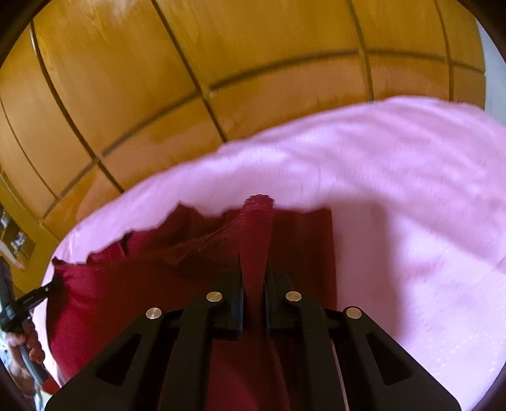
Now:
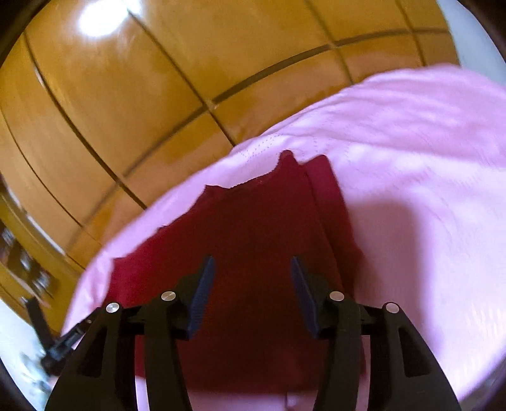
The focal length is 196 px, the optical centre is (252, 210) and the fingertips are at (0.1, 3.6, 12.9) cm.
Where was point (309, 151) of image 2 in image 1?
[309, 186]
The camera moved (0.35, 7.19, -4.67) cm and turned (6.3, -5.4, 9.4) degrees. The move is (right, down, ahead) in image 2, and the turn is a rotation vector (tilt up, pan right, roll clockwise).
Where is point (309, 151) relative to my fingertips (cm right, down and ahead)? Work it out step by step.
Match in image 1: (309, 186)
Lens distortion: small
With the camera's turn undone = (309, 186) rotated by (-6.3, 5.4, -9.4) degrees = (326, 196)
Disparity in y = 196 − 151 = 45 px
Pixels from centre = 196 − 210 = -14 px
Depth = (focal length × move down − pixels from centre × move ahead) ÷ disparity = (196 × 7.19 − (-14) × (-4.67)) ÷ 45 = (1409.24 − 65.38) ÷ 45 = 1343.86 ÷ 45 = 29.9 cm
Right of the camera ≈ 9.2 cm
Down from the camera ≈ -9.5 cm
From the fingertips = (right, down, depth) − fingertips = (9.2, -9.5, 29.9) − (0.1, 3.6, 12.9) = (9.1, -13.1, 17.0) cm
Between the fingers? no
